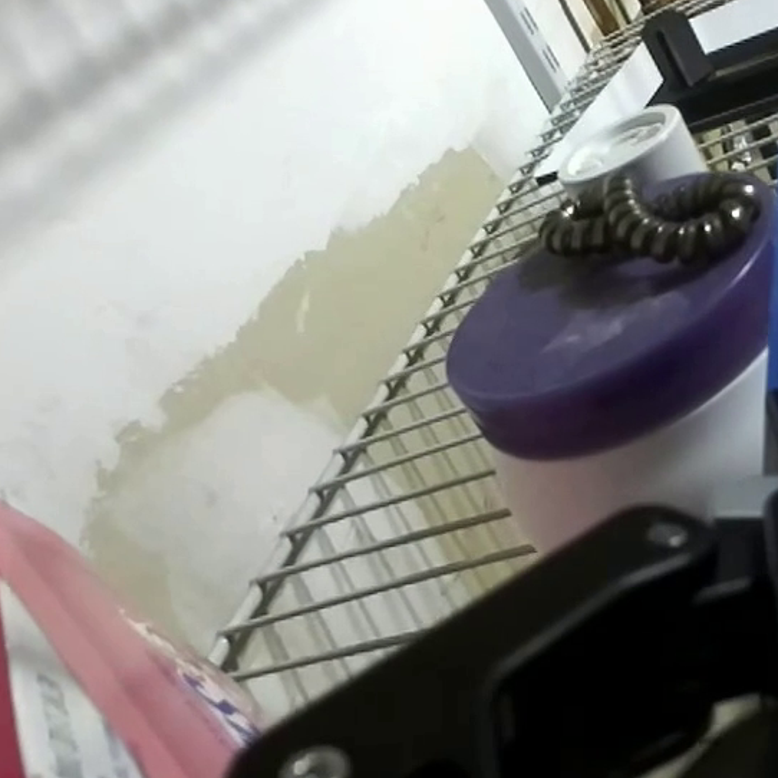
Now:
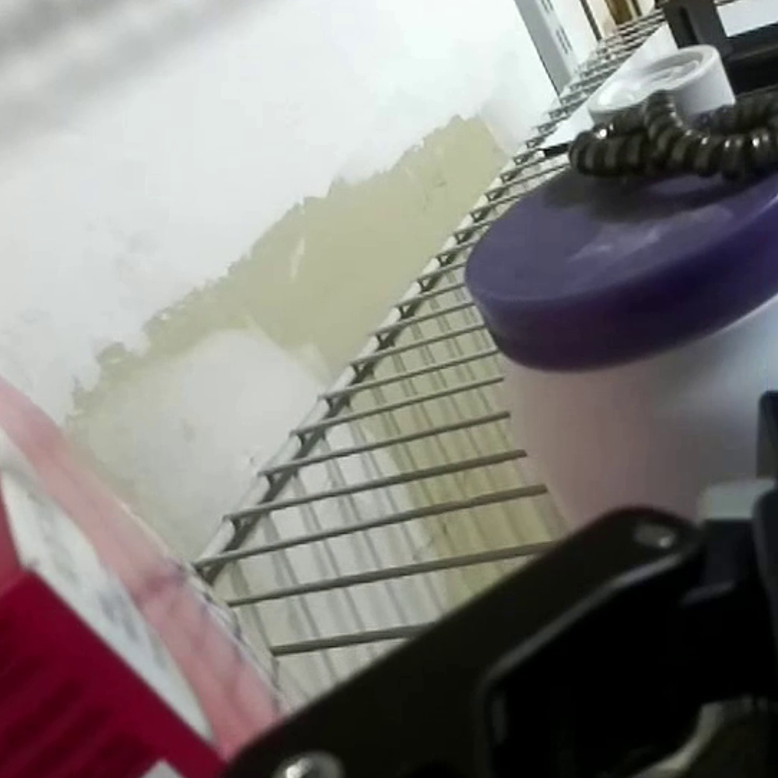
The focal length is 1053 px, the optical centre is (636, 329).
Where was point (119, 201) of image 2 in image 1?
[125, 282]
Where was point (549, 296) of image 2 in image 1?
[523, 393]
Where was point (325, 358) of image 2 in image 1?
[337, 408]
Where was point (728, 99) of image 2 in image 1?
[690, 164]
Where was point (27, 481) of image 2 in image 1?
[37, 659]
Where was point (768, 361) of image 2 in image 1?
[737, 439]
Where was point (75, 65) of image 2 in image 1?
[70, 154]
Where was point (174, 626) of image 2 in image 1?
[183, 777]
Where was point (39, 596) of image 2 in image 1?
out of view
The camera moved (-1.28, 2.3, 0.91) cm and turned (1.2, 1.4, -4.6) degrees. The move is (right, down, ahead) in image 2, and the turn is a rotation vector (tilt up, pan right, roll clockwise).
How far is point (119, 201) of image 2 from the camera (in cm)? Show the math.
Same point in image 1: (125, 282)
Lens distortion: small
Corrected for the turn = (125, 282) rotated by (-1.2, -1.4, 4.6) degrees = (98, 261)
Shift in y = 261 - 201 = 60 px
Pixels from centre = 261 - 329 = -68 px
Depth = (focal length * move down - pixels from centre * move ahead) / shift = (1053 * 2.3 - (-68) * 0.91) / 60 = (2421.9 - (-61.88)) / 60 = 2483.78 / 60 = 41.4 cm
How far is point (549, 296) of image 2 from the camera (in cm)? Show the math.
Same point in image 1: (523, 393)
Lens distortion: small
Corrected for the turn = (523, 393) rotated by (-1.2, -1.4, 4.6) degrees = (491, 405)
Shift in y = 405 - 296 = 109 px
Pixels from centre = 405 - 329 = 76 px
Depth = (focal length * move down - pixels from centre * move ahead) / shift = (1053 * 2.3 - 76 * 0.91) / 109 = (2421.9 - 69.16) / 109 = 2352.74 / 109 = 21.6 cm
